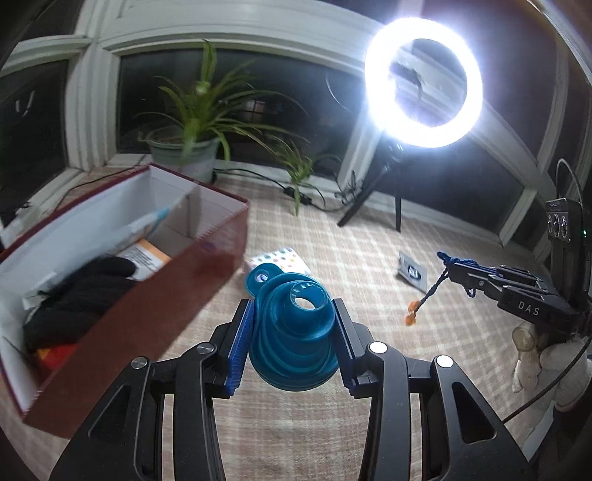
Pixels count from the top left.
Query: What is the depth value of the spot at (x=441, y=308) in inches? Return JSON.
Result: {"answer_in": 13.3}
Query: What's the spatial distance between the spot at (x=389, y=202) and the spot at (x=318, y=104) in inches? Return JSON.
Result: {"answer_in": 13.3}
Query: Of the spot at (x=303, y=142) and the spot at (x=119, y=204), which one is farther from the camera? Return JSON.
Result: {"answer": "spot at (x=303, y=142)"}
